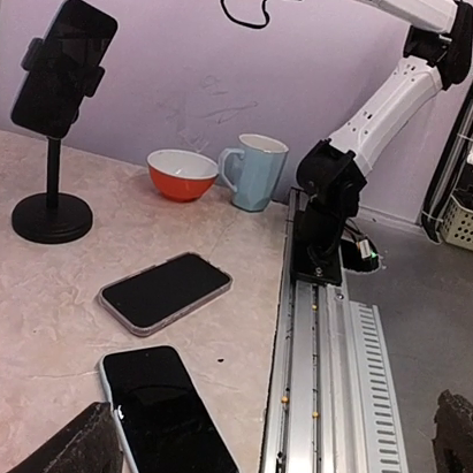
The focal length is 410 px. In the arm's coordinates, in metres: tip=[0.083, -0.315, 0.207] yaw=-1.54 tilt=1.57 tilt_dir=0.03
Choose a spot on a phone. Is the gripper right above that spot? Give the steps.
Phone: at (151, 298)
Spot straight below the gripper: below the image
Error right in the image ≈ -0.081 m
Error up in the image ≈ 0.268 m
Image right, in the arm's axes = (cos(yaw), sin(yaw)) = (cos(-1.54), sin(-1.54)) = (0.031, -1.000)
Image up, in the arm's axes = (-sin(yaw), cos(yaw)) = (1.000, 0.031)
Move = error right × image right + error up × image up = -0.081 × (0.031, -1.000) + 0.268 × (1.000, 0.031) = (0.265, 0.089) m
New position = tip + move = (0.083, -0.315) + (0.265, 0.089) = (0.348, -0.226) m
Distance to move = √(0.265² + 0.089²) = 0.280 m
Lined up (within 0.02 m)? 0.280 ≥ 0.02, so no
